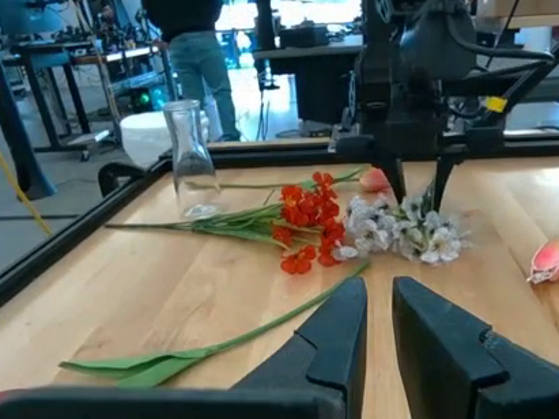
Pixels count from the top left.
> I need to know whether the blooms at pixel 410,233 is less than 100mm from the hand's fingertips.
no
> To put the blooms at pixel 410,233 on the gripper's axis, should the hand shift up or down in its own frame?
down
